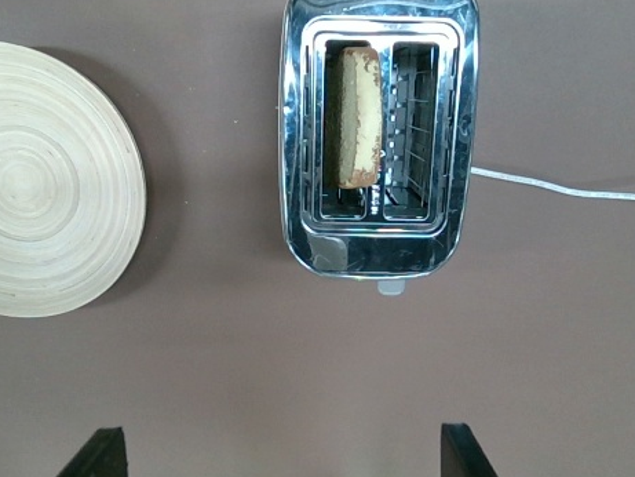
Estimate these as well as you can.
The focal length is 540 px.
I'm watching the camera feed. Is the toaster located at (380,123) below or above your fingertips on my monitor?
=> above
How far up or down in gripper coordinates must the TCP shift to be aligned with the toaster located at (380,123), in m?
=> up: 0.117
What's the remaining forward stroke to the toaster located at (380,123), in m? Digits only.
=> 0.225
